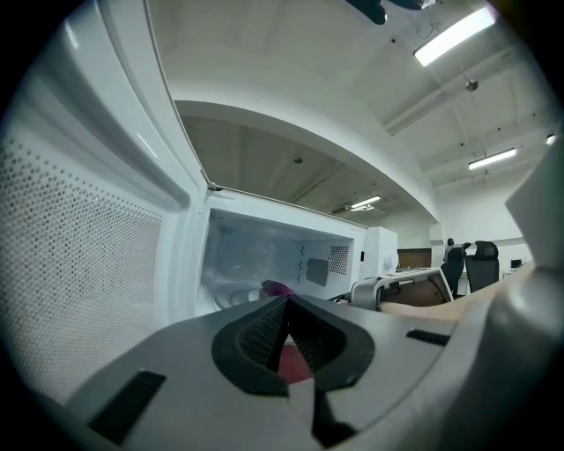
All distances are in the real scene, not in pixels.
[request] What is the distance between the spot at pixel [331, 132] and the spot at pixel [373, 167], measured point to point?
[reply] Approximately 73.9 centimeters.
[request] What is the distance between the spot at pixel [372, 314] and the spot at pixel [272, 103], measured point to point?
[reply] Approximately 173.9 centimeters.
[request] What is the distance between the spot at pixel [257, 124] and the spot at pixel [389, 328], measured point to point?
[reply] Approximately 161.1 centimeters.
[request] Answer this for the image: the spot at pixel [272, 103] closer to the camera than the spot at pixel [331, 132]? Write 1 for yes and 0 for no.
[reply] 1
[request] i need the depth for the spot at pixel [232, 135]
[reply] Approximately 236.3 centimeters.
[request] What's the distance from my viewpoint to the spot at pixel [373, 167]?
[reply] Approximately 151.1 centimeters.
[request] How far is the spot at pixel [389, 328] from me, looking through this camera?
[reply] Approximately 4.5 centimeters.
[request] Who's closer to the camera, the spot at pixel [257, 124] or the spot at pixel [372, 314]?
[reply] The spot at pixel [372, 314].
